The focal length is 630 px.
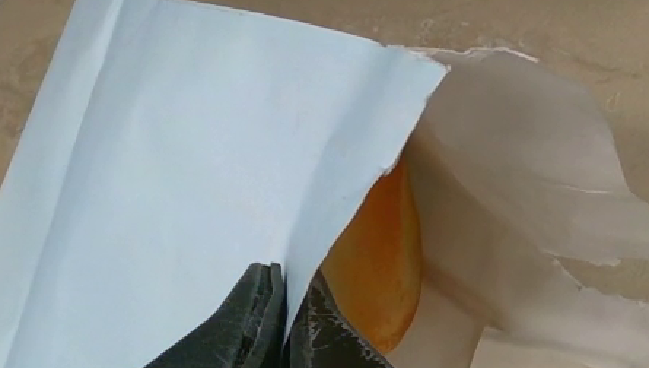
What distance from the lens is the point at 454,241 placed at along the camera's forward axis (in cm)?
27.4

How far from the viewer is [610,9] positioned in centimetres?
31.9

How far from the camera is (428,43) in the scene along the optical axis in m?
0.349

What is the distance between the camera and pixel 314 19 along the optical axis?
373mm

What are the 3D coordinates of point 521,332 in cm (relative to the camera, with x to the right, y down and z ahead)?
(8.9, 6.7, 28.6)

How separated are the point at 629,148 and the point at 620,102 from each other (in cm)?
2.3

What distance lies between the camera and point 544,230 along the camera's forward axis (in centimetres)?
26.9

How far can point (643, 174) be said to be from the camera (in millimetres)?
307

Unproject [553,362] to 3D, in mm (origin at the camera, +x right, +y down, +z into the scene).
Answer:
(103, 80, 284)

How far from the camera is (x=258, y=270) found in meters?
0.135

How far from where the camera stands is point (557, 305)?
0.283 meters

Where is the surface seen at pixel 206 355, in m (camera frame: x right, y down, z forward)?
(-0.017, 0.024, 0.088)

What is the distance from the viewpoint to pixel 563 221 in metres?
0.267
